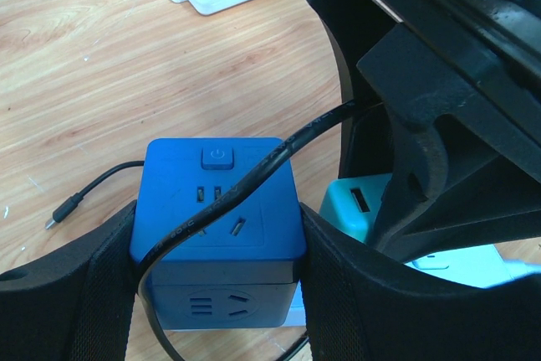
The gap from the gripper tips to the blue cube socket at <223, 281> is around 3.6 centimeters.
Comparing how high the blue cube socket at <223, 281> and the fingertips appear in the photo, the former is lower.
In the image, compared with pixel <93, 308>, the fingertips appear higher.
